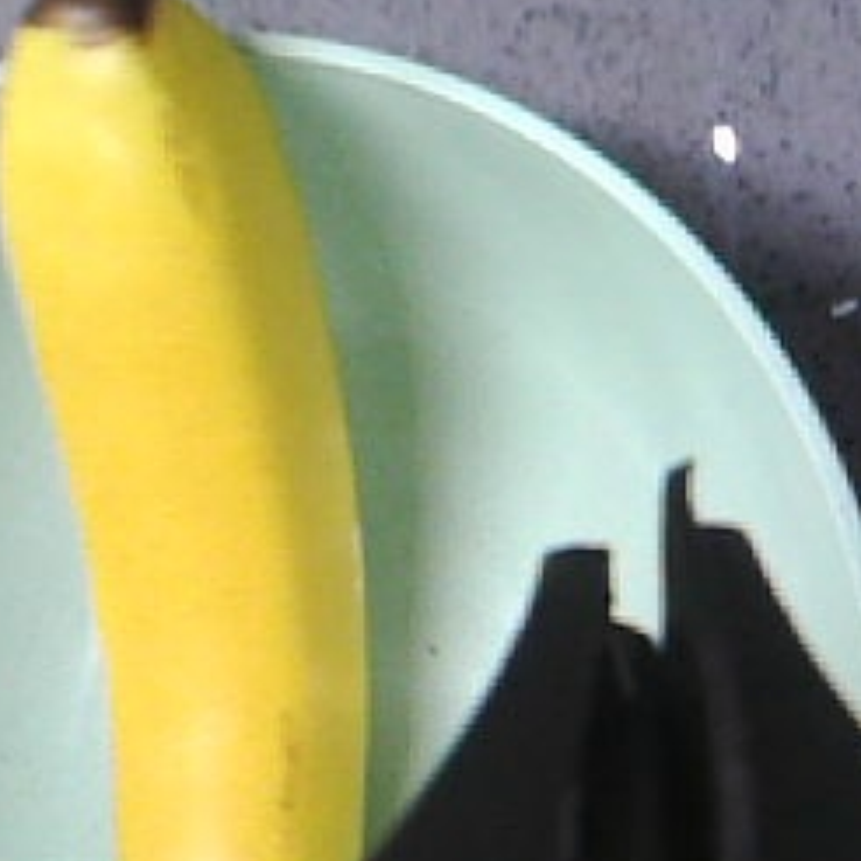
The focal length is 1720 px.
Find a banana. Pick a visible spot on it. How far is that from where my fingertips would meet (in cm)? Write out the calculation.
Where the fingertips would meet: pixel (663, 674), depth ≈ 11.7 cm
Banana: pixel (145, 190), depth ≈ 22.5 cm
Ahead = object depth - fingertip depth = 22.5 - 11.7 = 10.8 cm
Right of the fingertips ≈ -6.5 cm
Down from the fingertips ≈ -3.3 cm
Total distance = sqrt(ahead^2 + right^2 + down^2) = sqrt(10.8^2 + (-6.5)^2 + (-3.3)^2) = 13.0 cm
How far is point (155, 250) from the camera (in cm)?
22.8
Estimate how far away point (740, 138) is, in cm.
33.9
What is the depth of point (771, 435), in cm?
23.0
